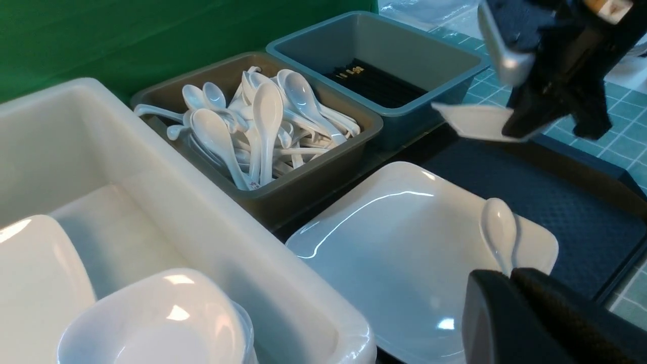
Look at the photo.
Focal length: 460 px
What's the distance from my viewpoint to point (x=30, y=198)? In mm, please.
594mm.
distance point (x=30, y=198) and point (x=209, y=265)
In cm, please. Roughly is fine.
29cm.
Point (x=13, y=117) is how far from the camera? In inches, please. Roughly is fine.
21in.
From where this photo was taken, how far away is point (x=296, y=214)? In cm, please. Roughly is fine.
57cm.
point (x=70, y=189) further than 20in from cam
Yep.
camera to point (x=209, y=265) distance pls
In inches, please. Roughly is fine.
19in.
